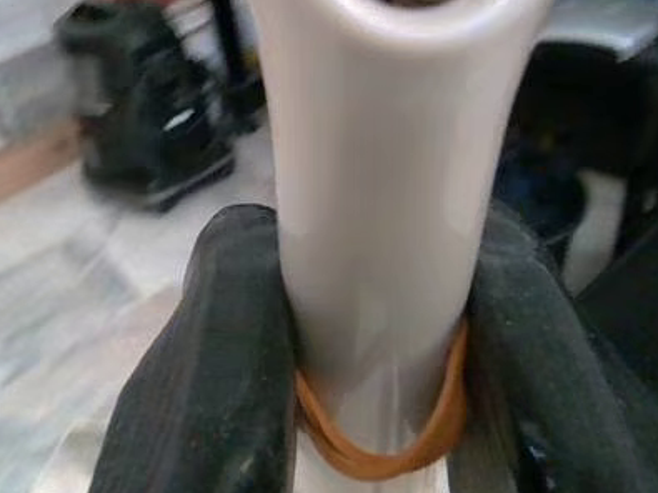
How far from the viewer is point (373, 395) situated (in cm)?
7.6

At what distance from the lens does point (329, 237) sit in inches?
2.56

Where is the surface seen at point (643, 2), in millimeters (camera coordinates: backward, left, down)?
(-847, -401, -311)

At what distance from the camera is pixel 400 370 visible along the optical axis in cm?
7.4

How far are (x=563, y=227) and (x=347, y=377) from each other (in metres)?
0.87

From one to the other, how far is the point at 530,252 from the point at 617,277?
2.737 ft

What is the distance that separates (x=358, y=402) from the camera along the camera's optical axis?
76 millimetres

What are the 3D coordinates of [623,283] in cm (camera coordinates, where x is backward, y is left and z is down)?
(-84.1, -35.9, 4.5)

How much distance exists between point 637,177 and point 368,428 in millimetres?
982

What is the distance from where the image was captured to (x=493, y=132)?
65mm

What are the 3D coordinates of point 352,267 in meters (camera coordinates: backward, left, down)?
(-0.066, -0.002, 0.002)

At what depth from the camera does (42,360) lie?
1.14 metres

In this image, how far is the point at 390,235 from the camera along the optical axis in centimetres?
6.4

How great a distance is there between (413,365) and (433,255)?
0.047 ft

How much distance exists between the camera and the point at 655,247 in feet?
2.88

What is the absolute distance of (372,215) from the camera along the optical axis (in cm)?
6.3
